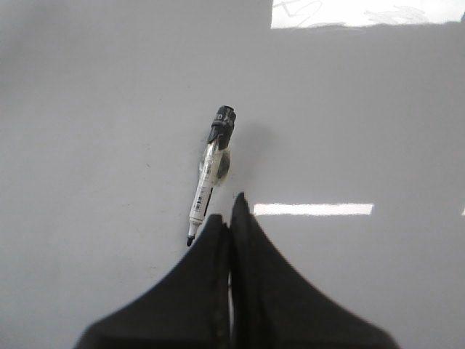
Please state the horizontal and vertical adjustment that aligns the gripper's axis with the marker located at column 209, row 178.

1.9 cm left; 6.4 cm down

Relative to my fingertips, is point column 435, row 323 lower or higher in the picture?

Lower

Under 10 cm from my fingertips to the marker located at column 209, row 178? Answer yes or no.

No

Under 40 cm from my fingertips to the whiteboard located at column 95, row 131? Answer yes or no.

Yes

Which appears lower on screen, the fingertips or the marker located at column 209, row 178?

The fingertips

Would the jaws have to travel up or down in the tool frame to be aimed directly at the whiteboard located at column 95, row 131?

Down

